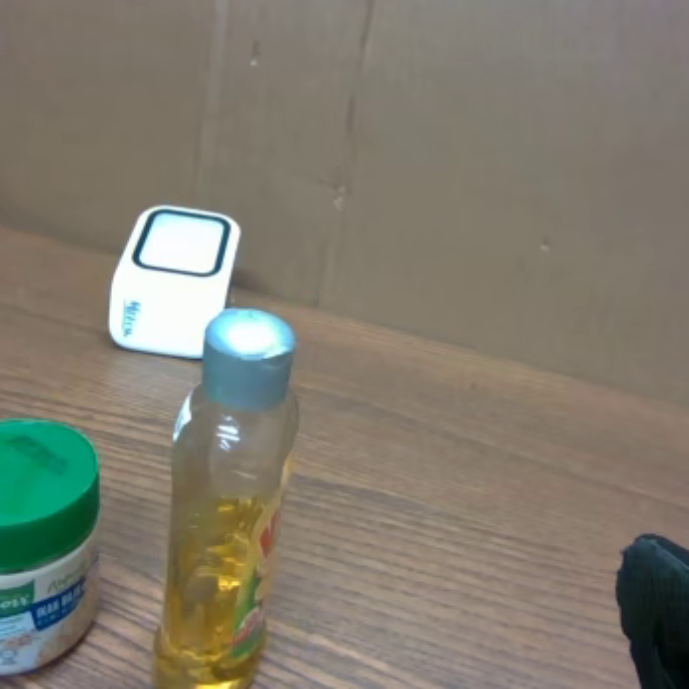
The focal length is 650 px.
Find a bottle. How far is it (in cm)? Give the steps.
Position in the image: (239, 417)
Endpoints: (173, 494), (278, 510)
Apparent size = sqrt((278 - 173)**2 + (510 - 494)**2) = 106 px
True size ~ 3.8 cm
Distance = focal length * true size / apparent size = 650 * 3.8 / 106 = 23.3 cm
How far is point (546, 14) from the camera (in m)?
0.513
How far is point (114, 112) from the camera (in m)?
0.657
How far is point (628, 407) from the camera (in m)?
0.571
